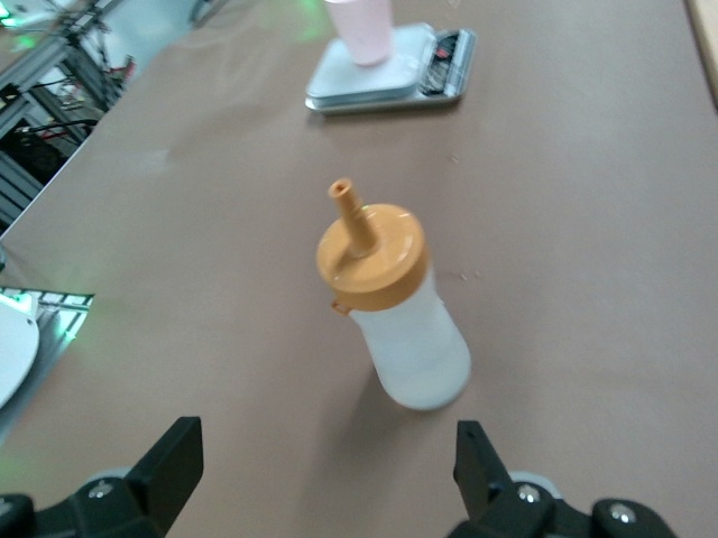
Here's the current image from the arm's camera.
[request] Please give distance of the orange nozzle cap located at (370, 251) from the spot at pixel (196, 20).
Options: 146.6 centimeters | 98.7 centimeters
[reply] 98.7 centimeters
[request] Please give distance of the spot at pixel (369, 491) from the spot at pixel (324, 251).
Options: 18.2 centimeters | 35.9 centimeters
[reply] 18.2 centimeters
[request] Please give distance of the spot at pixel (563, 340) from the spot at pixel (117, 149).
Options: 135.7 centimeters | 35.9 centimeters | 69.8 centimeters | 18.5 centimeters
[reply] 69.8 centimeters
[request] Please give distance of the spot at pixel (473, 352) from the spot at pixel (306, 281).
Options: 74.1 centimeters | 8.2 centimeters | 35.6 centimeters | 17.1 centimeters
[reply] 17.1 centimeters
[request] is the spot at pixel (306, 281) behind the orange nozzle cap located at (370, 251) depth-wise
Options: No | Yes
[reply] Yes
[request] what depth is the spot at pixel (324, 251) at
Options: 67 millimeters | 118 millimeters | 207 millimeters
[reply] 207 millimeters
